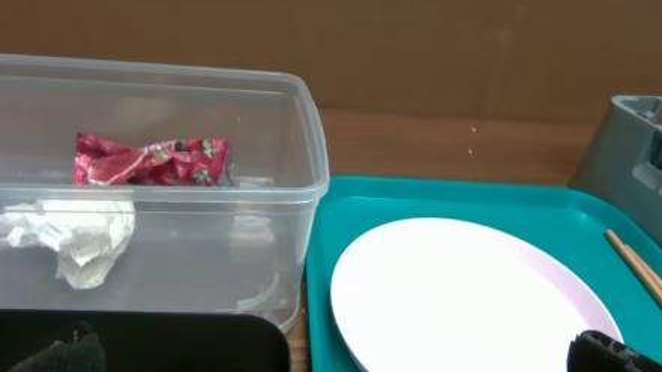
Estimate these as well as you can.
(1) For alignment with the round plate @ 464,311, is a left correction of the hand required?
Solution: no
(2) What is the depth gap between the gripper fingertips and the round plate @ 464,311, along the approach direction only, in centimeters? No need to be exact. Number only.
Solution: 19
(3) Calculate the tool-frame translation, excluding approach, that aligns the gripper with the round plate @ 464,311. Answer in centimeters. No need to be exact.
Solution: 9 to the right; 15 down
